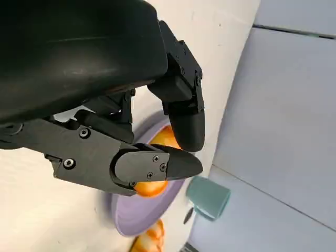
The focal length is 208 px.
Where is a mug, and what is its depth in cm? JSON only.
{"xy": [209, 197], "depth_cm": 49.7}
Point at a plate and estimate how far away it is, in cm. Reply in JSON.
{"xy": [134, 220], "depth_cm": 33.1}
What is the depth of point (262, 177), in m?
0.554
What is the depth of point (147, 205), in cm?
35.7
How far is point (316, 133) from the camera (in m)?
0.454
